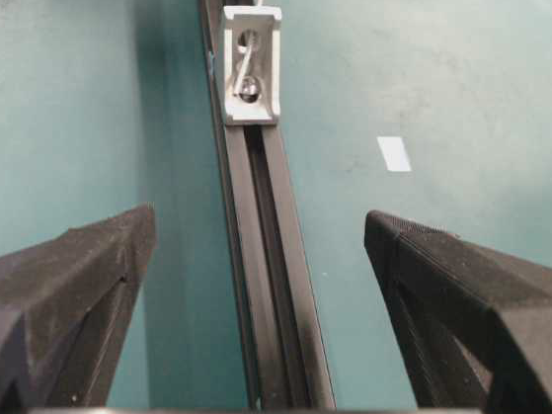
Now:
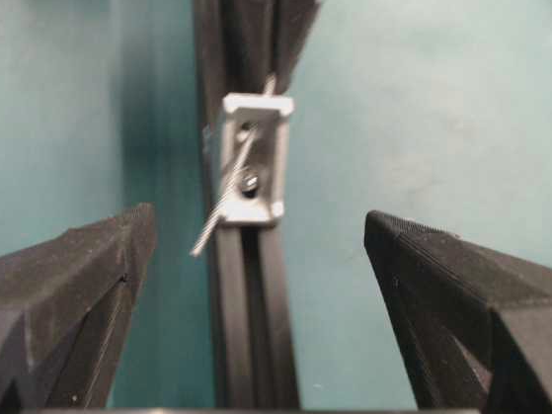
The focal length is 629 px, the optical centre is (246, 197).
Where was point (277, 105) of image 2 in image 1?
[271, 11]
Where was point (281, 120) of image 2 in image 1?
[275, 25]
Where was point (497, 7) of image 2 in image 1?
out of view
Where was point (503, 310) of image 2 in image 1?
on the gripper
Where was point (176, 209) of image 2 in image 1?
[189, 134]
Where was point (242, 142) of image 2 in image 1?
[242, 55]
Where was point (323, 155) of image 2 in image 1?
[319, 87]
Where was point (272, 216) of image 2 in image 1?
[272, 115]
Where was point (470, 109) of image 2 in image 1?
[454, 44]
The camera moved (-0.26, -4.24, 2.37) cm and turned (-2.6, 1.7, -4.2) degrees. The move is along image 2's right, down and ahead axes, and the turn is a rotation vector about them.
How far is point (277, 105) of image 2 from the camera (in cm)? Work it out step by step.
Match in image 1: (271, 11)
Lens distortion: small
Without the rotation = (271, 11) rotated by (2.6, -1.7, 4.2) degrees = (267, -19)
Disparity in y = -19 − 105 = -124 px
Pixels from centre = -19 − 197 = -216 px
Depth = (focal length × move down − pixels from centre × move ahead) ÷ disparity = (629 × (-4.24) − (-216) × 2.37) ÷ (-124) = (-2666.96 − (-511.92)) ÷ (-124) = -2155.04 ÷ (-124) = 17.4 cm
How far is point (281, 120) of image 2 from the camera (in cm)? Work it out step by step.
Match in image 1: (275, 25)
Lens distortion: small
Without the rotation = (275, 25) rotated by (2.6, -1.7, 4.2) degrees = (270, -4)
Disparity in y = -4 − 120 = -124 px
Pixels from centre = -4 − 197 = -201 px
Depth = (focal length × move down − pixels from centre × move ahead) ÷ disparity = (629 × (-4.24) − (-201) × 2.37) ÷ (-124) = (-2666.96 − (-476.37)) ÷ (-124) = -2190.59 ÷ (-124) = 17.7 cm
